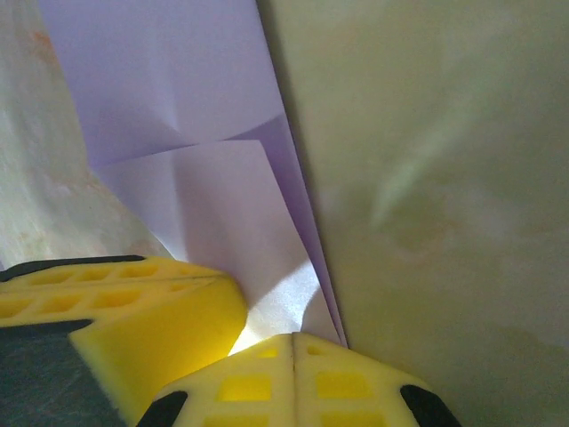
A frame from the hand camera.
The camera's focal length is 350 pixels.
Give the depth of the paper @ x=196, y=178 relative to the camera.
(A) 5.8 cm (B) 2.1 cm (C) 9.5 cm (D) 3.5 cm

C

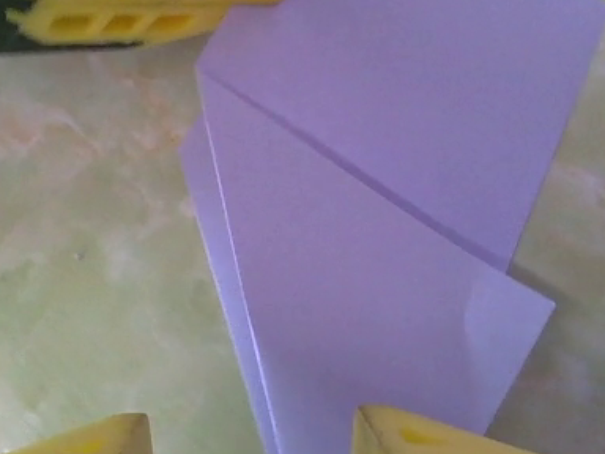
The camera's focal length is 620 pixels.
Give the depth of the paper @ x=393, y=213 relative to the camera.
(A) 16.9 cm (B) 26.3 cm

A

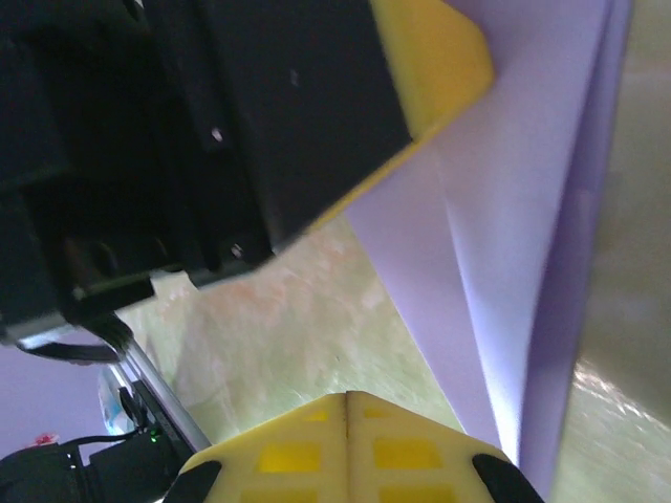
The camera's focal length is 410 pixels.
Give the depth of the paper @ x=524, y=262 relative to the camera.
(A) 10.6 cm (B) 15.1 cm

A

